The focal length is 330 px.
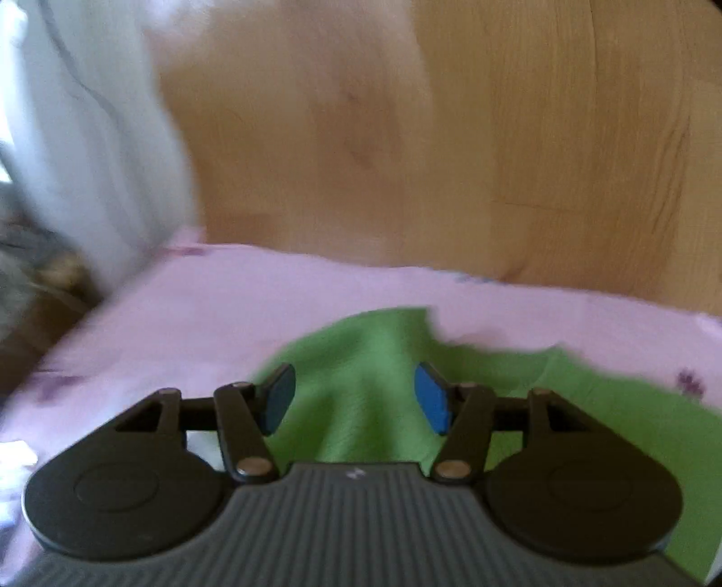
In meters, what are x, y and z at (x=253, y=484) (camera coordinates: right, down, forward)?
(-0.018, 0.035, 0.051)

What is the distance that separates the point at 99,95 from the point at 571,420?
2.275 feet

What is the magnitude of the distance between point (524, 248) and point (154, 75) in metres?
0.559

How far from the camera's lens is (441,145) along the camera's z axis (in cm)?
28.7

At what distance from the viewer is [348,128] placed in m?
0.321

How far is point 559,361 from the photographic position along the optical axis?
0.204 m

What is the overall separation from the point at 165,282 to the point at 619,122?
570mm

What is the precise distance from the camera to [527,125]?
232 millimetres

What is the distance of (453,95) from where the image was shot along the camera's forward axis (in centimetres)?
24.9

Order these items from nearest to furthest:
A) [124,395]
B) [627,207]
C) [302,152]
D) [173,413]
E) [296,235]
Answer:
[173,413]
[627,207]
[124,395]
[302,152]
[296,235]

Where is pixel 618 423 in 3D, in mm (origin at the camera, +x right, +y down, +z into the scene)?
(173, 88, 156)

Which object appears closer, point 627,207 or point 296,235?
point 627,207

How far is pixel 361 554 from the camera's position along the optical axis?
0.120 feet

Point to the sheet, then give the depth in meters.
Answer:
(203, 316), 0.357 meters

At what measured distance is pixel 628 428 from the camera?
151 mm

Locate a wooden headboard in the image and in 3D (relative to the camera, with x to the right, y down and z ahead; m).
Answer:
[451, 135], at (0.089, -0.140, 0.276)

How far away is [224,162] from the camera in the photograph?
0.428 metres

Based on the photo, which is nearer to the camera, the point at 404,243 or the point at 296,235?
the point at 404,243

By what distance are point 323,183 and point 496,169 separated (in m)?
0.199
